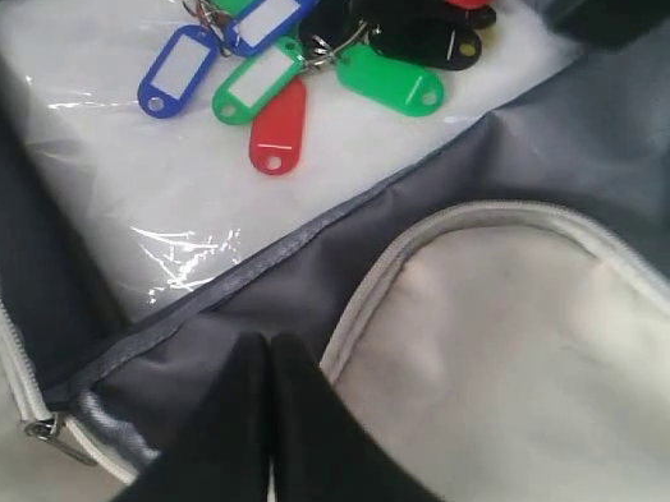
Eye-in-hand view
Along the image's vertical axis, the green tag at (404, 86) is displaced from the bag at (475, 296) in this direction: up.
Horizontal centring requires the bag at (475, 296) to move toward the left.
